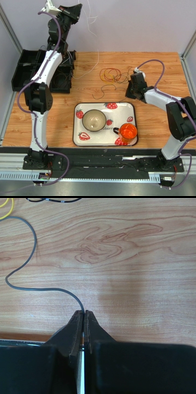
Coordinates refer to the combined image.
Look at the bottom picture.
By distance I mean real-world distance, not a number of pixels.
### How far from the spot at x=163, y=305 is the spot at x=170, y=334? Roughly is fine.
Straight line: 3 cm.

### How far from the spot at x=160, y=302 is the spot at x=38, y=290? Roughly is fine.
Straight line: 13 cm.

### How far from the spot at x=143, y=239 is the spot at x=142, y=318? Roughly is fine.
Straight line: 7 cm.

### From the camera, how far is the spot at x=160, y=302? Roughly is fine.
Estimated at 17 cm.

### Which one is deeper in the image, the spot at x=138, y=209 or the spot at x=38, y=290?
The spot at x=38, y=290 is the farther one.

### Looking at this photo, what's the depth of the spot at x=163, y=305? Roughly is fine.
It's about 17 cm away.

